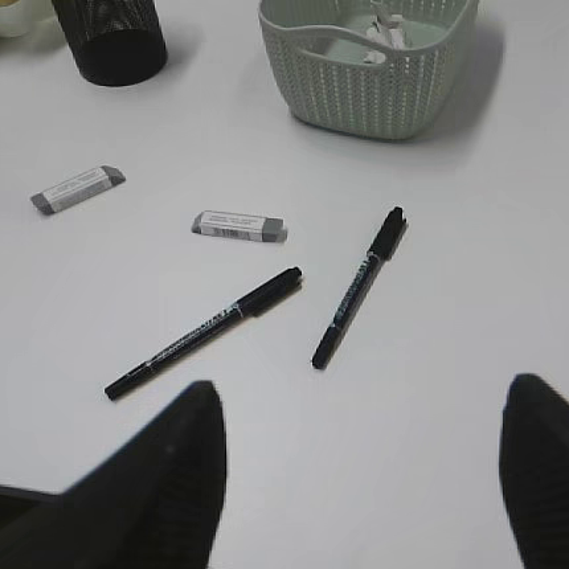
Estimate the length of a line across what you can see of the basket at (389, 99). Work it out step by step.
Physical size: about 14.0 cm
Opposite edges: (273, 70), (458, 70)
Apparent size = 458 - 273 = 185 px
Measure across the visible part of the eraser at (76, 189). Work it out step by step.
Physical size: about 6.2 cm
Opposite edges: (38, 208), (118, 170)
Apparent size = sqrt((118 - 38)^2 + (208 - 170)^2) = 89 px
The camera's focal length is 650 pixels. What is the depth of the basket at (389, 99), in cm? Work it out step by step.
Distance from the camera = focal length * physical size / apparent size = 650 * 14.0 / 185 = 49.2 cm
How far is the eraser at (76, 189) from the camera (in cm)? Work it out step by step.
Distance from the camera = focal length * physical size / apparent size = 650 * 6.2 / 89 = 45.3 cm
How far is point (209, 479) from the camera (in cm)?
10.9
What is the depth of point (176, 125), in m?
0.531
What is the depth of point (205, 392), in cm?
11.0
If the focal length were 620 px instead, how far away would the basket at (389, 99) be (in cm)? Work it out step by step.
Distance from the camera = focal length * physical size / apparent size = 620 * 14.0 / 185 = 46.9 cm
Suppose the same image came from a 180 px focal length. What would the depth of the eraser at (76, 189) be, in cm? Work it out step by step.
Distance from the camera = focal length * physical size / apparent size = 180 * 6.2 / 89 = 12.5 cm
